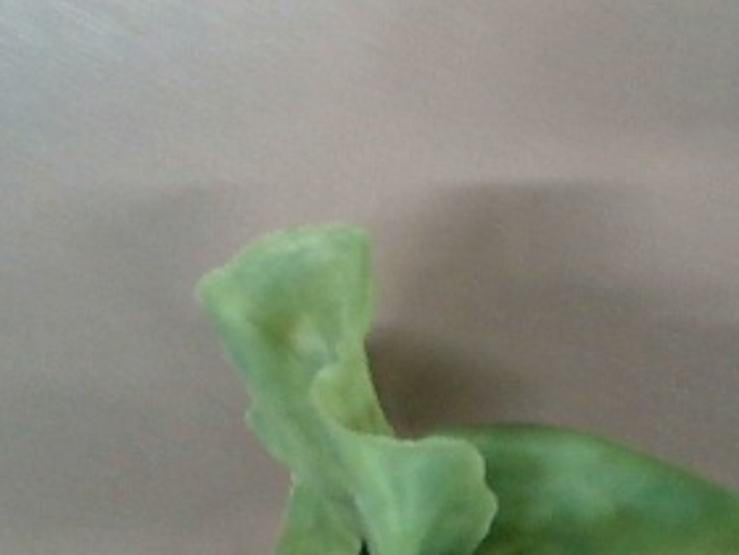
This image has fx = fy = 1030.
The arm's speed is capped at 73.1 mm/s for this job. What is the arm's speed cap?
The arm's speed is capped at 73.1 mm/s.
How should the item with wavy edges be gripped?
Gently, without squeezing hard.
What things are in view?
A crumpled pale green leafy-looking thing and a smooth darker green thing on a plain greyish-pink surface.
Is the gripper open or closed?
The gripper isn't visible, so I can't tell.
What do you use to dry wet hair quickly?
A hair dryer.
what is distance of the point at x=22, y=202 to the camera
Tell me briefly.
About 8.7 inches.
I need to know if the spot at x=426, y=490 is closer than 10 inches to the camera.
yes
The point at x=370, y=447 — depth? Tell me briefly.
Somewhere near 5.5 inches.
